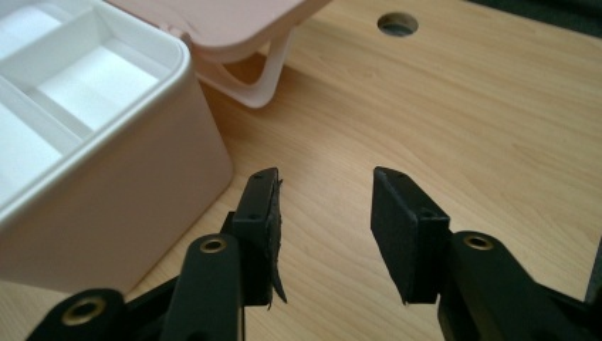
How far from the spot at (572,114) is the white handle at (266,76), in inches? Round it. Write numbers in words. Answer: Twelve inches
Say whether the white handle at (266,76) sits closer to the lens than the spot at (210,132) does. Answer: No
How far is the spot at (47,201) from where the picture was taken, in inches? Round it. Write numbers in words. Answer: Five inches
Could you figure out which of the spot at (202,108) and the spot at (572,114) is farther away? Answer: The spot at (572,114)
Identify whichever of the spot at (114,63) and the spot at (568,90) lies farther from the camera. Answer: The spot at (568,90)
